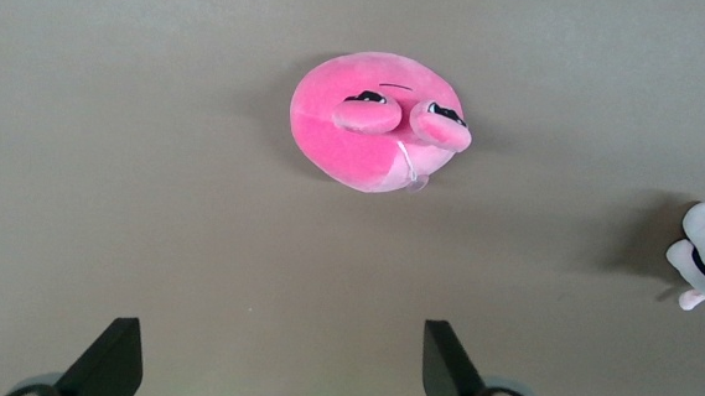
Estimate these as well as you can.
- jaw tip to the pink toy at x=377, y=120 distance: 275 mm
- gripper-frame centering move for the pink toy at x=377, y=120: right 65 mm; up 82 mm
